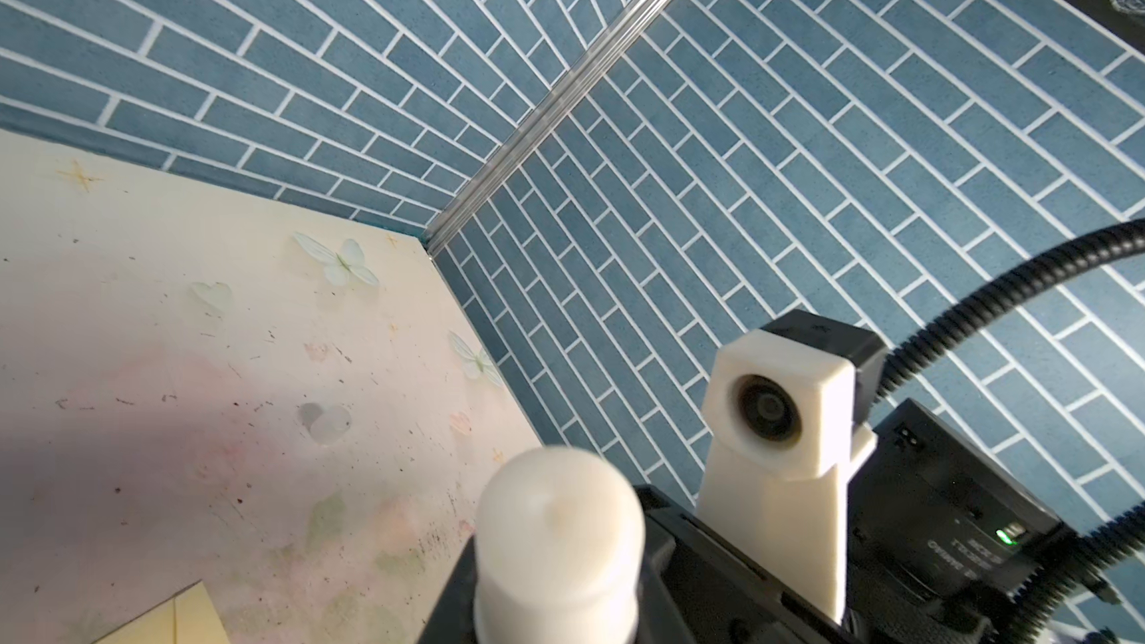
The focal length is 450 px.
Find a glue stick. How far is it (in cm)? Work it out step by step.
Pixel: (560, 520)
Edges: (476, 549), (643, 551)
Size in pixels = √((643 − 476)² + (551 − 549)²) = 167 px
True size ≈ 2.3 cm
Distance from the camera = focal length × true size / size in pixels = 450 × 2.3 / 167 = 6.2 cm
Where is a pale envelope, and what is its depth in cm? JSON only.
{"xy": [162, 623], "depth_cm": 25.3}
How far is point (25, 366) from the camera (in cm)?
27.8
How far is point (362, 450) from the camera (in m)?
0.431
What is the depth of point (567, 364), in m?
0.744
